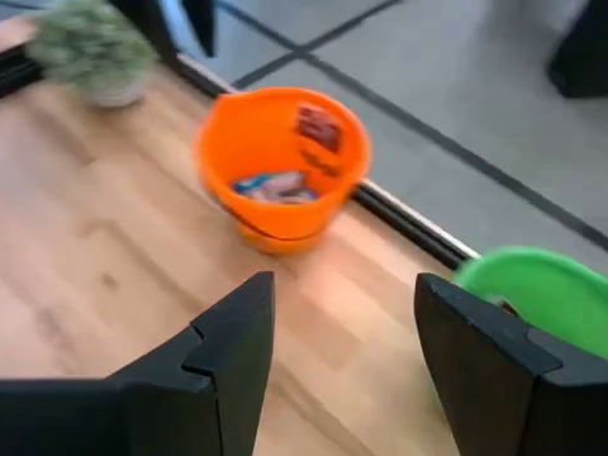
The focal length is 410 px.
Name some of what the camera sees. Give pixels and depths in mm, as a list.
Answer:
- green basket [554,310]: 352 mm

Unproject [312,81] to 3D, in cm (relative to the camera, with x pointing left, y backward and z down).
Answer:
(-4.0, -199.7, -71.0)

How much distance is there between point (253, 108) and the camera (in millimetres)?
450

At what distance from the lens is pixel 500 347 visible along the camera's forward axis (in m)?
0.069

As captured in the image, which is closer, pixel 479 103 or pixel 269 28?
pixel 479 103

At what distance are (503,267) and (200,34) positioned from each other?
0.332 metres

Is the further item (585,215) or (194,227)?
(585,215)

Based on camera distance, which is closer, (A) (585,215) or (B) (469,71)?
(A) (585,215)

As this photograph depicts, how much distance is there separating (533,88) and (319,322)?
215.7 cm

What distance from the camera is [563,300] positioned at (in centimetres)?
34.5

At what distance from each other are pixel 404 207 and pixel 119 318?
355 millimetres

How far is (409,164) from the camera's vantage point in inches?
67.83

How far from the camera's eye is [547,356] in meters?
0.064

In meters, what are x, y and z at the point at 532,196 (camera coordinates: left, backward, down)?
(-0.940, -1.658, -0.128)

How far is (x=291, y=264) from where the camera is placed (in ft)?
1.583

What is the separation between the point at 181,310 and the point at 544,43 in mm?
2637

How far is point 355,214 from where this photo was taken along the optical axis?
0.527 metres

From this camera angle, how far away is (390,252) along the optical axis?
1.631 ft
